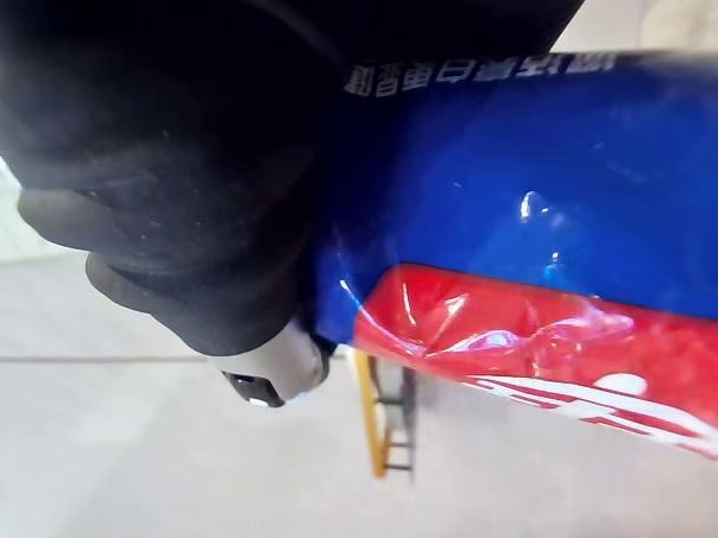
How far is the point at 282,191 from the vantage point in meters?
0.06

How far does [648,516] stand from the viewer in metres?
0.55

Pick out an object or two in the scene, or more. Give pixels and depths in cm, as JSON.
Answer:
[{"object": "tube", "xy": [549, 216], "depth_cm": 6.6}]

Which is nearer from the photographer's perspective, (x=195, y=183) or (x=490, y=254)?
(x=195, y=183)

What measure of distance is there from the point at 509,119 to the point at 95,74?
63mm

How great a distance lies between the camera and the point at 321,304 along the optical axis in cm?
8.6

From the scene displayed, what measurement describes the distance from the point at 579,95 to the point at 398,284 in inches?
1.83

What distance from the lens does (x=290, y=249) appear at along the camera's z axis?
0.07m

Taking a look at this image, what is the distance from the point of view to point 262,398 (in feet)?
0.32

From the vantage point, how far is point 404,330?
79mm

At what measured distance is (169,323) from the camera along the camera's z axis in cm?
7.3

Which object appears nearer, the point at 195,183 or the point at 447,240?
the point at 195,183

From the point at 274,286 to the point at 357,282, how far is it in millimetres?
19

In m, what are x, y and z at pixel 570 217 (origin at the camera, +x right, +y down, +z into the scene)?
(0.037, -0.009, 0.065)

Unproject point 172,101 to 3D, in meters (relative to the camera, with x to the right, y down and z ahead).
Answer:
(-0.023, -0.021, 0.044)

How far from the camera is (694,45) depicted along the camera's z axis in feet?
0.59

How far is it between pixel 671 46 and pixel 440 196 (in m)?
0.23
